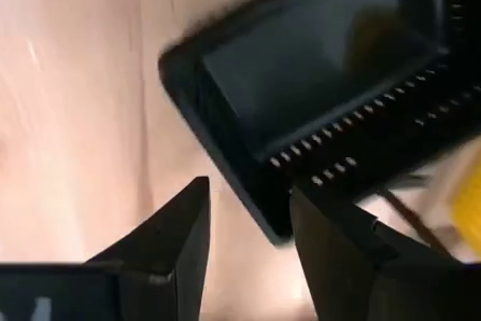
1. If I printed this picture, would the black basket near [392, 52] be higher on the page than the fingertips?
Yes.
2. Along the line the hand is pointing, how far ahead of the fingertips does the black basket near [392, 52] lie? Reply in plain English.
To be level with the black basket near [392, 52], the gripper must still advance 114 mm.
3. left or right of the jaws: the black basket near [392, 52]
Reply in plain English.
From the hand's current position, the black basket near [392, 52] is to the right.
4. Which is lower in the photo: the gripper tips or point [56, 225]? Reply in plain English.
In the photo, point [56, 225] appears lower than the gripper tips.
